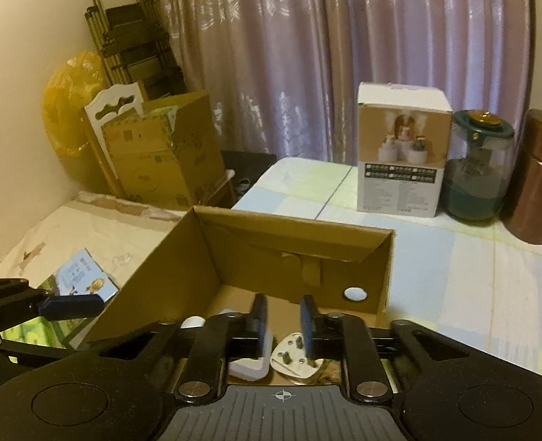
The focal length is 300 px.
How much distance separates the camera from the point at (208, 123)? In cm, please.

around 110.4 cm

Please estimate how far the point at (157, 161) lies from the plug near (294, 360). In cm, please.

around 93.6 cm

For my depth test, please say which of the point at (180, 14) and the plug near (294, 360) is the farther object.

the point at (180, 14)

Need to know the nearer one: the container near (249, 368) or the point at (237, 154).

the container near (249, 368)

Could you tell me how far apart the point at (180, 14) and the container near (249, 368) really are? In cm, please.

around 179.7 cm

Which of these two is further from the camera: the point at (188, 200), the point at (478, 247)?

the point at (188, 200)

What's the 3D distance the point at (237, 154) to the point at (179, 45)? In cm, please.

around 76.7 cm

Check which of the point at (179, 45) and the point at (157, 161) is farther from the camera.

the point at (179, 45)

